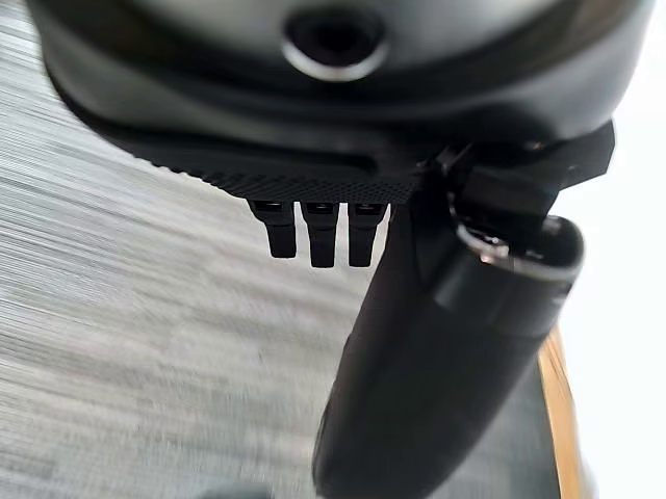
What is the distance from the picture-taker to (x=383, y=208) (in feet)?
0.363

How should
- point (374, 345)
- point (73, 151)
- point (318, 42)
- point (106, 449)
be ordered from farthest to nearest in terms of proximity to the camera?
point (73, 151) → point (106, 449) → point (374, 345) → point (318, 42)

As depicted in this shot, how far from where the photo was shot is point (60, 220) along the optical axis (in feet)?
1.774

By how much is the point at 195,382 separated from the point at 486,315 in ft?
1.764

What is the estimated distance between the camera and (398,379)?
2.88 inches

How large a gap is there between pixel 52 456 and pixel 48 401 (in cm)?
7.3

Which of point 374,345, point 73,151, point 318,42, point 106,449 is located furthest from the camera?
point 73,151

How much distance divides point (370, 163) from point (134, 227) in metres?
0.643

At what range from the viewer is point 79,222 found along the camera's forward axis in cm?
54.7

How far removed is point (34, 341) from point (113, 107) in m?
0.603

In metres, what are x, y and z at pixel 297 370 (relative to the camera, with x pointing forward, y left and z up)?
(0.543, 0.088, -0.189)

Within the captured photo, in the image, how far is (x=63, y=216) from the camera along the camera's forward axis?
0.544 metres

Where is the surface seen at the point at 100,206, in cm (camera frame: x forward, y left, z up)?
(56.9, 44.7, 9.9)

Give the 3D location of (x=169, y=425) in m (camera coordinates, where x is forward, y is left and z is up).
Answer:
(0.460, 0.261, -0.240)

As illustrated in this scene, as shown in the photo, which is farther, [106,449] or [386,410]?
[106,449]

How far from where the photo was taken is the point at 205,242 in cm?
59.3

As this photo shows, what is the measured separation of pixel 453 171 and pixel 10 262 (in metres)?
0.701

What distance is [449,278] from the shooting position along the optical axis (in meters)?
0.060

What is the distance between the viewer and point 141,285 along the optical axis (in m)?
0.531

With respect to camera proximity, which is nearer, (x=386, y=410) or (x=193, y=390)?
(x=386, y=410)

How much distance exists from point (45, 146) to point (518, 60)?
0.824 metres

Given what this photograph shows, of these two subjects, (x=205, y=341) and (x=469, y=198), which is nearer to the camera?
(x=469, y=198)

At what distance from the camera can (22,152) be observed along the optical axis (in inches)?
22.36
